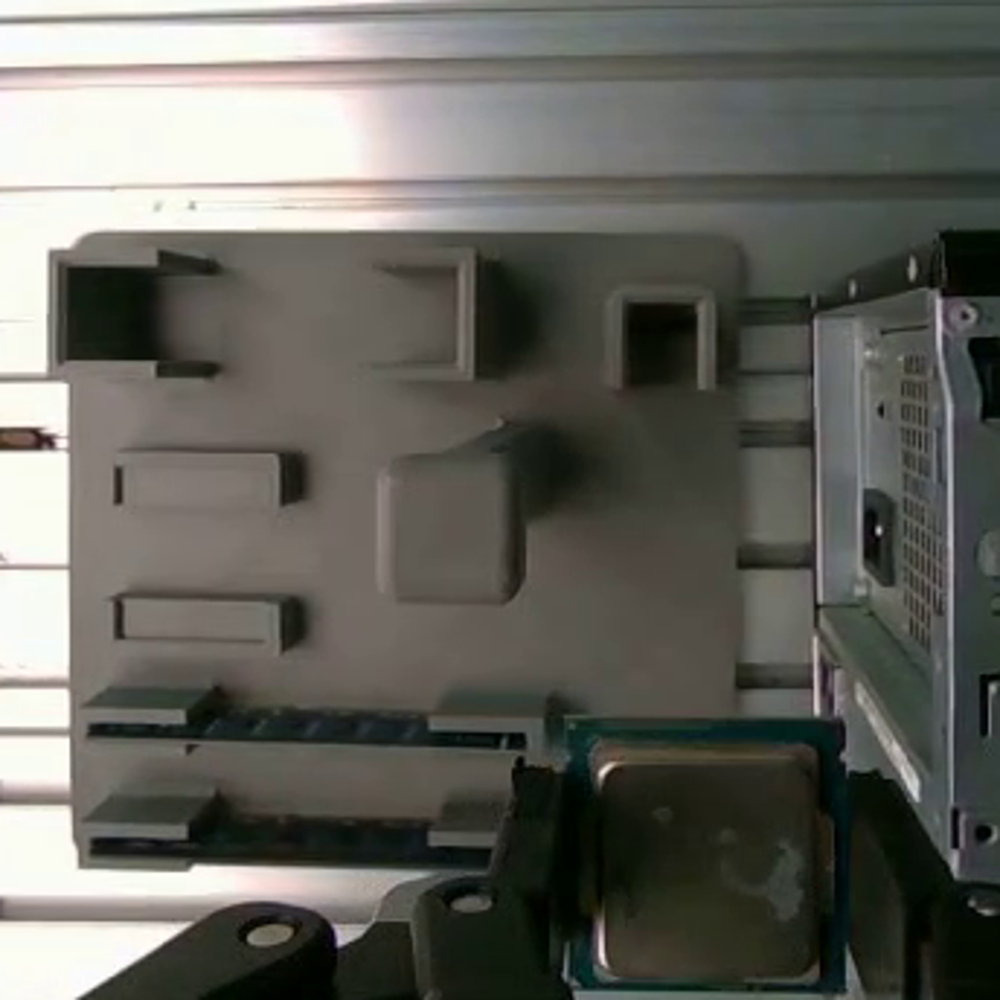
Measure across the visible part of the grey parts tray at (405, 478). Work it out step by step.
Real size ≈ 21.6 cm
Edges: (75, 538), (738, 521)
Size in pixels = √((738 − 75)² + (538 − 521)²) = 663 px
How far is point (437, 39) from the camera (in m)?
0.376
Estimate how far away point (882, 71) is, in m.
0.371
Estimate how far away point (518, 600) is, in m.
0.372
